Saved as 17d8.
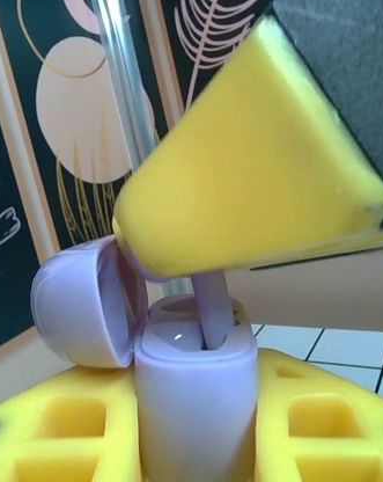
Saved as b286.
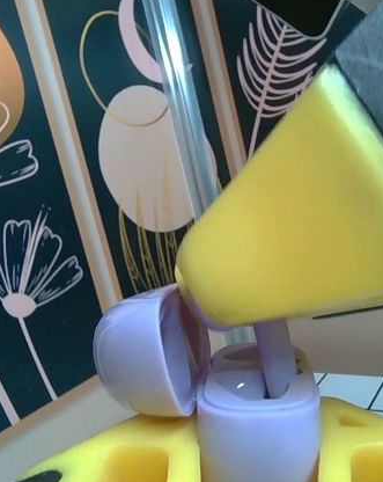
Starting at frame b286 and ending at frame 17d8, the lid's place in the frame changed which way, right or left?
left
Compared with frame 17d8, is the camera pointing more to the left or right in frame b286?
left
